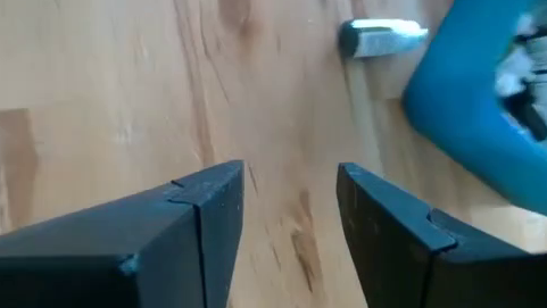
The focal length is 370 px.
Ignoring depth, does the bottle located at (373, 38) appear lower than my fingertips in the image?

no

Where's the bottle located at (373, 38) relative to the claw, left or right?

right

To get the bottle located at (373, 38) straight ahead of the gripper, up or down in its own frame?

up

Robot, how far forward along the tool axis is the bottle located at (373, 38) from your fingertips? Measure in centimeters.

9.0 centimeters

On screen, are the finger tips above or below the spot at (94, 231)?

above

